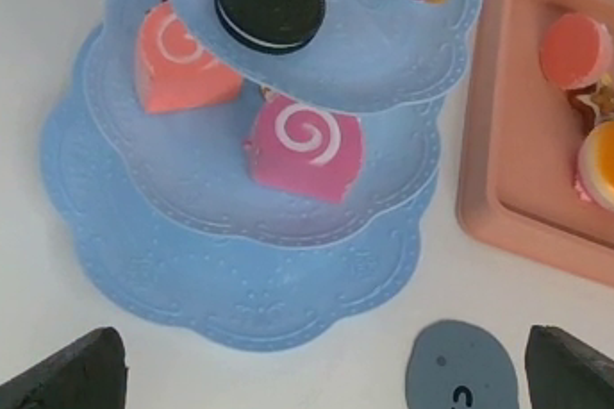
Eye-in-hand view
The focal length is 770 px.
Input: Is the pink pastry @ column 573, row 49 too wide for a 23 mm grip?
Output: Yes
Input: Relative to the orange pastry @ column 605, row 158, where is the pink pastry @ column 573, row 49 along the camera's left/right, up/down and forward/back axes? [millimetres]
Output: 14 mm to the left; 87 mm up; 29 mm forward
